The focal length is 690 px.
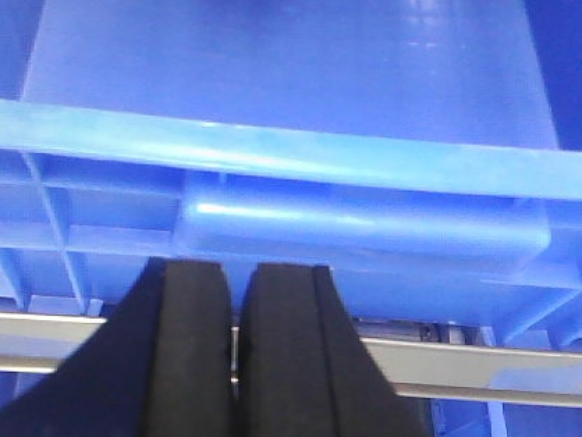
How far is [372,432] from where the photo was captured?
0.083 m

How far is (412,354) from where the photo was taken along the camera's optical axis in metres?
0.340

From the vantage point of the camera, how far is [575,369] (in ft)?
1.181

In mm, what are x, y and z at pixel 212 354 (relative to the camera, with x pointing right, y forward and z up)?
(-11, 95, -18)

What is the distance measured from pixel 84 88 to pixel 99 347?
0.303 metres

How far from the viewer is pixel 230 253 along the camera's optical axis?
220 millimetres

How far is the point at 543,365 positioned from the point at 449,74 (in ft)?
0.555

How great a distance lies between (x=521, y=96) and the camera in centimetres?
41.5

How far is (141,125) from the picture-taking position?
0.184 metres

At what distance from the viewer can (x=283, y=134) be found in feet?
0.626

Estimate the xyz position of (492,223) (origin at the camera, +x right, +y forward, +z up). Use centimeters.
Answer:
(5.9, 21.1, -0.1)

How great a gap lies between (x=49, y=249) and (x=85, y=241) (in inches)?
0.54

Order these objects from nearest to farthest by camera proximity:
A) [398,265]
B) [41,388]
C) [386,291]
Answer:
[41,388], [398,265], [386,291]

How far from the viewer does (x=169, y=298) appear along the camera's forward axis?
0.353 ft

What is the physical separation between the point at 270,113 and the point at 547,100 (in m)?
0.164

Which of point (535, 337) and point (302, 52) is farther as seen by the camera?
point (302, 52)

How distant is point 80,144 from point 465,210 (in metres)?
0.113

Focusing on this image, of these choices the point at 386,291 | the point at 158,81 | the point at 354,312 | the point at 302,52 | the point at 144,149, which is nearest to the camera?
the point at 144,149

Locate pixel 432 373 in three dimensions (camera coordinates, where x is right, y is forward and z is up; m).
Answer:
(0.069, 0.361, -0.076)

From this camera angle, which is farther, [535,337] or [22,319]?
[535,337]

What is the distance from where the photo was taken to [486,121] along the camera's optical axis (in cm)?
40.3

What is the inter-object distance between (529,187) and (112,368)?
14.2 centimetres

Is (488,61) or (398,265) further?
(488,61)
